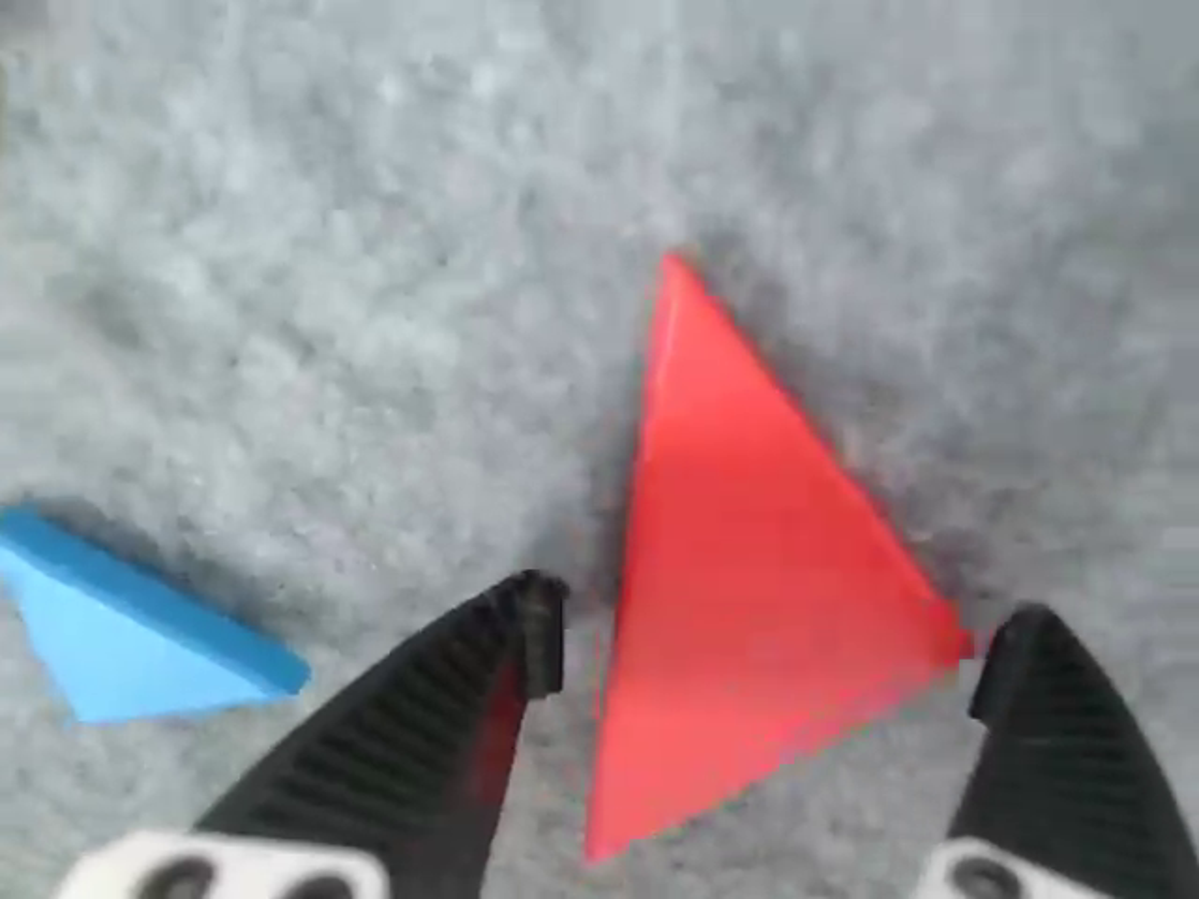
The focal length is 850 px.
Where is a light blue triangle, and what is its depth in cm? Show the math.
Pixel: (132, 626)
Edge pixels: (84, 719), (163, 579)
Apparent size = sqrt((163 - 84)^2 + (719 - 579)^2) = 161 px
Real size ≈ 2.4 cm
Distance = focal length * real size / apparent size = 850 * 2.4 / 161 = 12.7 cm
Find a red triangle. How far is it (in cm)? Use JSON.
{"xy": [750, 545], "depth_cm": 11.1}
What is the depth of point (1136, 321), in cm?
9.9
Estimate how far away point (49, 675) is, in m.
0.134
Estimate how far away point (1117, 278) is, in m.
0.097
